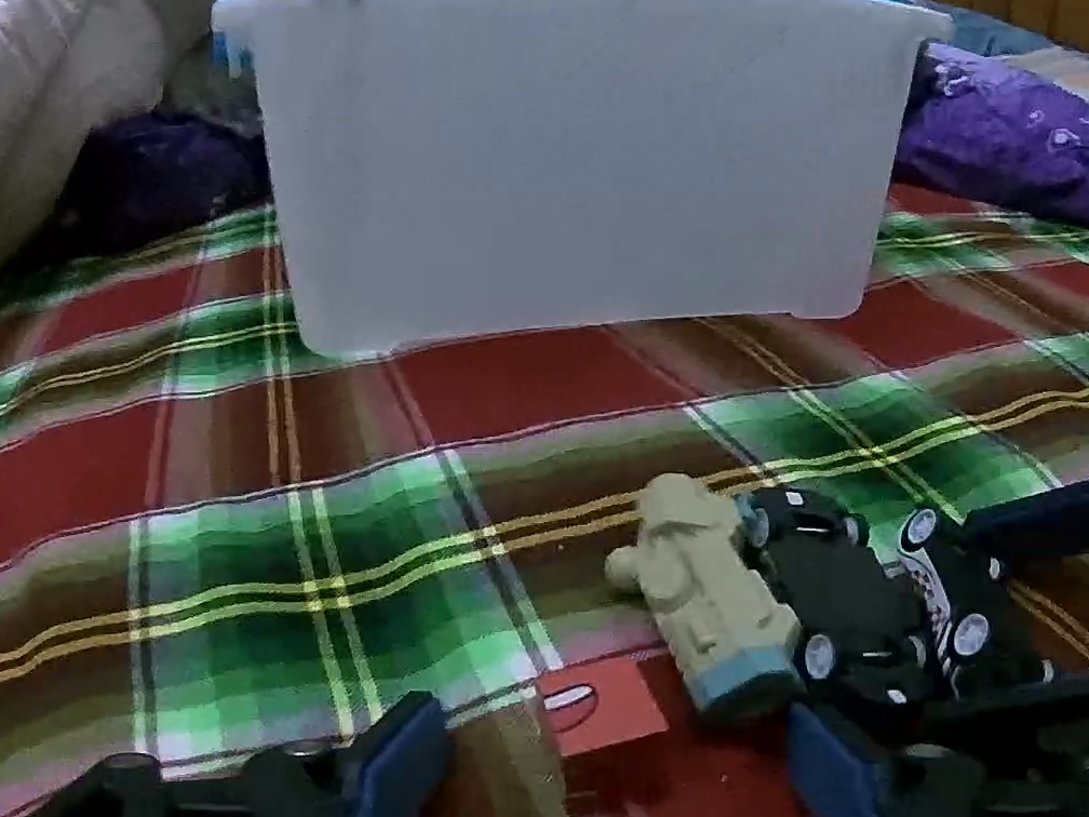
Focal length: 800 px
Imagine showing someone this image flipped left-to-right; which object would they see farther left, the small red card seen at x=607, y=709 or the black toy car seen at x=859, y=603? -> the black toy car
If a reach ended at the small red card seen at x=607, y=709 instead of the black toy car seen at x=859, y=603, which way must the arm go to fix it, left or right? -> right
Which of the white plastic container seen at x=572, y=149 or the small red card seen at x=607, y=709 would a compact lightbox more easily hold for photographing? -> the small red card
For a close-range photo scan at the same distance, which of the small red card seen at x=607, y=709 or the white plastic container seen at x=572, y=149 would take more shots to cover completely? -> the white plastic container
